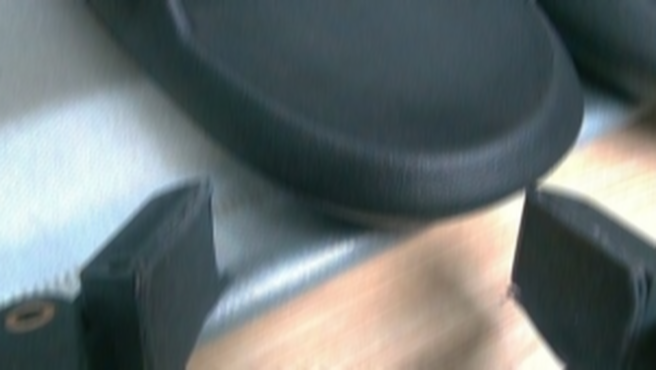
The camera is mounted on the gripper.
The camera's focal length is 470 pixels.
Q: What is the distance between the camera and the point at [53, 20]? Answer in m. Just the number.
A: 0.153
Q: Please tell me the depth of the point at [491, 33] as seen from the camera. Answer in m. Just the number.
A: 0.110
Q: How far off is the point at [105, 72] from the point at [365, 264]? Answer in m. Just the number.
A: 0.096
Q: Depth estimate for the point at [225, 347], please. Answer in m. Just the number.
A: 0.102
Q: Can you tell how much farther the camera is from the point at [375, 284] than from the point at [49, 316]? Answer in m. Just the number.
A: 0.051
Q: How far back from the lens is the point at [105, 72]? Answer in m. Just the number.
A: 0.142
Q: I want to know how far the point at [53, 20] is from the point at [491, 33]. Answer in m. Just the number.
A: 0.136
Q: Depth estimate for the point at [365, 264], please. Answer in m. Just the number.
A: 0.116
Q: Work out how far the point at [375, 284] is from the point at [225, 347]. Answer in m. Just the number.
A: 0.038
